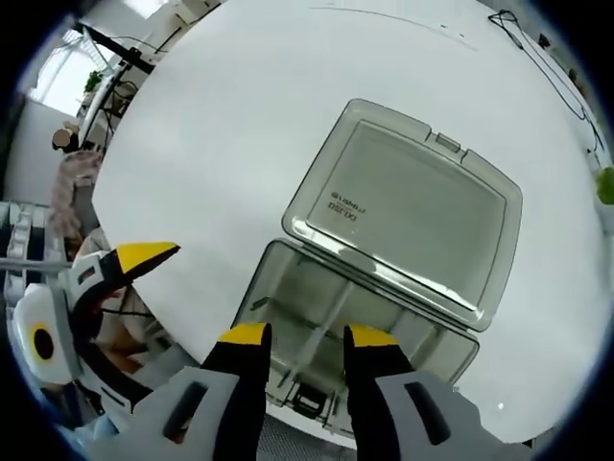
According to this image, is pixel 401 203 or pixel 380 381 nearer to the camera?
pixel 380 381

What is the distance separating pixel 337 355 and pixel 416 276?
94mm

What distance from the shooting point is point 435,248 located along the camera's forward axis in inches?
4.49

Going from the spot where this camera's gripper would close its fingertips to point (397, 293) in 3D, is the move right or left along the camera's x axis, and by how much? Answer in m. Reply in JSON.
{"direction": "right", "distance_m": 0.048}

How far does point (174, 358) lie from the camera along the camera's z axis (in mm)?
180

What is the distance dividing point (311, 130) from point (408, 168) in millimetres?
94

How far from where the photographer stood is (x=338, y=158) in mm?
133

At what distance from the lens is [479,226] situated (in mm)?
107

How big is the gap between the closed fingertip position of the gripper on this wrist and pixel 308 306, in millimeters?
32

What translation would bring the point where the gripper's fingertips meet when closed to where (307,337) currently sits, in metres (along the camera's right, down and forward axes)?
(-0.004, 0.024, 0.030)

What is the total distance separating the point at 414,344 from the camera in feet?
0.435

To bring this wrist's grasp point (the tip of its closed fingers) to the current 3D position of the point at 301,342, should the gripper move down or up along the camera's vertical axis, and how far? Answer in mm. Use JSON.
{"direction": "down", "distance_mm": 30}

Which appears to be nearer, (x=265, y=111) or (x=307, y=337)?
(x=307, y=337)

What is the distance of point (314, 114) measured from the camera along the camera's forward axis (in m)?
0.168

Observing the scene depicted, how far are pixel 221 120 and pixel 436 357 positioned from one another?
33.1 centimetres

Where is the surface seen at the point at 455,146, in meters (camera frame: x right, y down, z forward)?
(0.107, -0.064, 0.109)

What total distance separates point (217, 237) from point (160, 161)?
168 millimetres

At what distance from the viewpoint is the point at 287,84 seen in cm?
17.8

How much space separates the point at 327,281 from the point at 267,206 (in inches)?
3.19

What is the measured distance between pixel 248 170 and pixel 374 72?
0.557 ft

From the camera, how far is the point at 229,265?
0.587ft

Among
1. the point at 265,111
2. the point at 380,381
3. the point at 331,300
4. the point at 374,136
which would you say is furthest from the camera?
the point at 265,111

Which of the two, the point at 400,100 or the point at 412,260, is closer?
the point at 412,260

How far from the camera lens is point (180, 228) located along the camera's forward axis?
19.9 centimetres

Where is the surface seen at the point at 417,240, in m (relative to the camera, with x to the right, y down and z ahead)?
(0.071, 0.004, 0.117)

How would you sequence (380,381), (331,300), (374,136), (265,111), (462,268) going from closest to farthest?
(380,381), (462,268), (374,136), (331,300), (265,111)

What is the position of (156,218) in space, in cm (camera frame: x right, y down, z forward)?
(-19.9, -2.2, 21.4)
